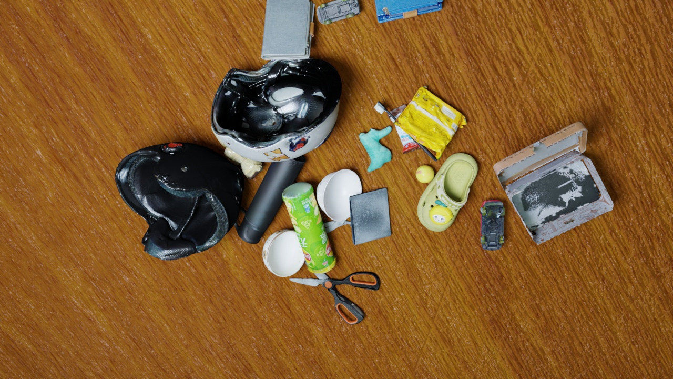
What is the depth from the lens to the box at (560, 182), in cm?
99.0
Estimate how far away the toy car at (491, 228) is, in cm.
108.3
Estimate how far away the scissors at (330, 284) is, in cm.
120.6
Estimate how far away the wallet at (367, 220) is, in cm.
111.3
